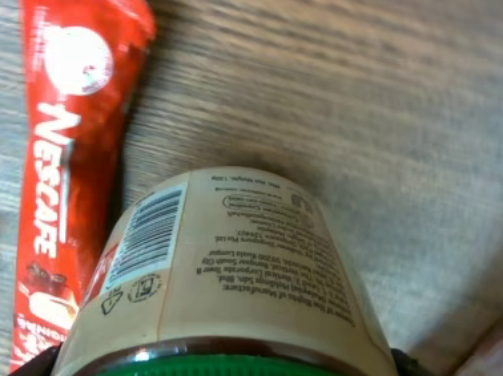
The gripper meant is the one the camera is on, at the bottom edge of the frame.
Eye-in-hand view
The distance from the camera to the red packet near (89, 28) comes out to 4 inches.
The vertical component of the red packet near (89, 28)'s offset from the gripper axis, in the wrist image, is 3 inches up.
